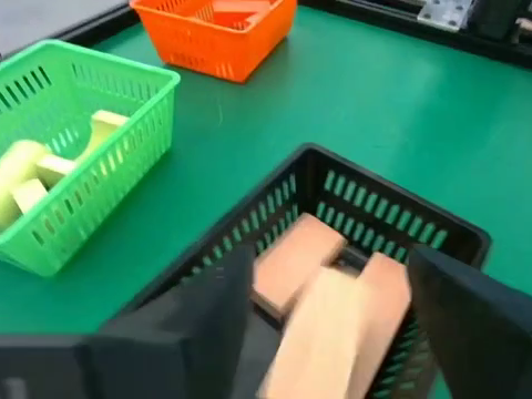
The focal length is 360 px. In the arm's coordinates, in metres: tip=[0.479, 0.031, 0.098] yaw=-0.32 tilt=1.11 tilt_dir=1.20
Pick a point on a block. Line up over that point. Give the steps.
Block: at (339, 321)
Spot straight below the gripper: (310, 333)
Gap right in the image ≈ 0.013 m
Gap up in the image ≈ 0.006 m
Image right, in the arm's axes = (cos(yaw), sin(yaw)) = (cos(-0.32), sin(-0.32)) = (0.949, -0.315)
Image up, in the arm's axes = (-sin(yaw), cos(yaw)) = (0.315, 0.949)
Move = gap right × image right + gap up × image up = 0.013 × (0.949, -0.315) + 0.006 × (0.315, 0.949) = (0.014, 0.002) m
New position = tip + move = (0.479, 0.031) + (0.014, 0.002) = (0.493, 0.033) m
Length of the move = √(0.014² + 0.002²) = 0.014 m
Lined up already (within 0.02 m)? 0.014 < 0.02, so yes
